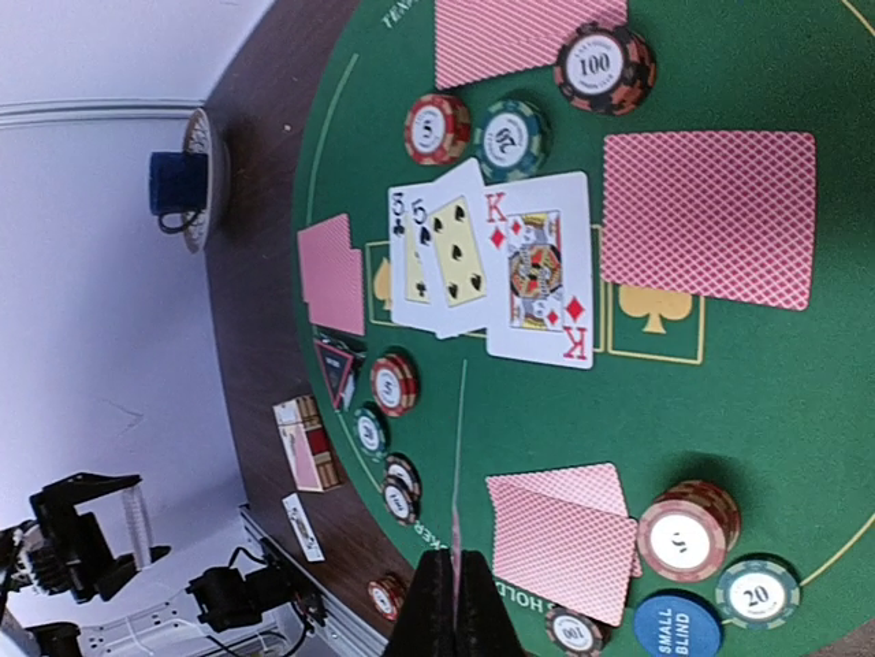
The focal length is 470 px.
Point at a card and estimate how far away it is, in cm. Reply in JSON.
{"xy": [539, 263], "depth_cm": 21.4}
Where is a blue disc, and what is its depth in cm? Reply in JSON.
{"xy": [676, 623], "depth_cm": 17.3}
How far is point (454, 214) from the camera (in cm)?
25.0
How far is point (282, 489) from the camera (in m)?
0.55
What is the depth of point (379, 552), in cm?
38.1
